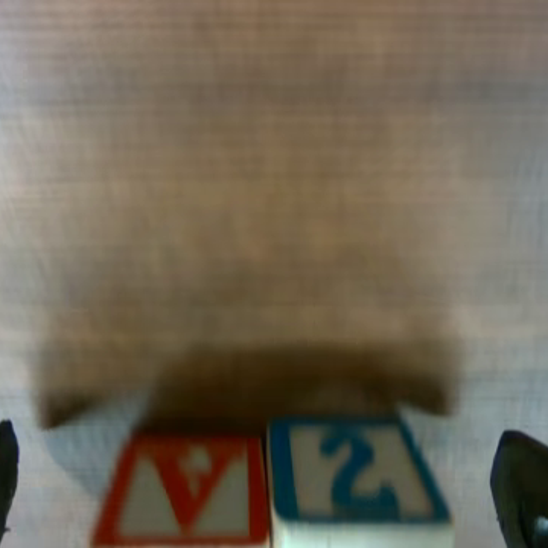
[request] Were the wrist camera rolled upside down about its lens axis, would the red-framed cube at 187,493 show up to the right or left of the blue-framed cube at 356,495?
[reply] right
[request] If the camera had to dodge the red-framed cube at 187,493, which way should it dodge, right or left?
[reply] right
